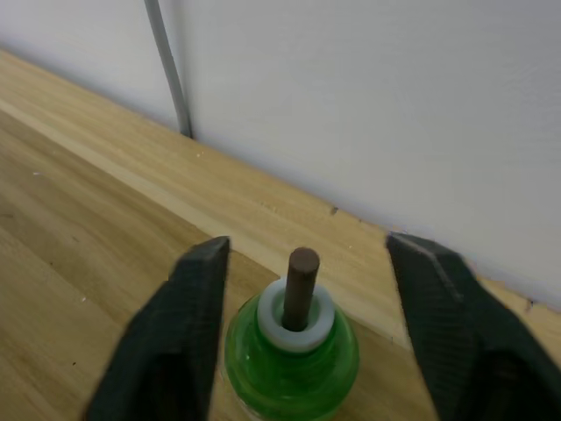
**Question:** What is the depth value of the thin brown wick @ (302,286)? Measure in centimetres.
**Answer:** Approximately 8.7 centimetres.

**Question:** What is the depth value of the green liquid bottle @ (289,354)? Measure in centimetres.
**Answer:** Somewhere near 9.2 centimetres.

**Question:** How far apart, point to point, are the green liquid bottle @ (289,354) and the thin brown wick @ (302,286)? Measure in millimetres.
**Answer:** They're about 20 millimetres apart.

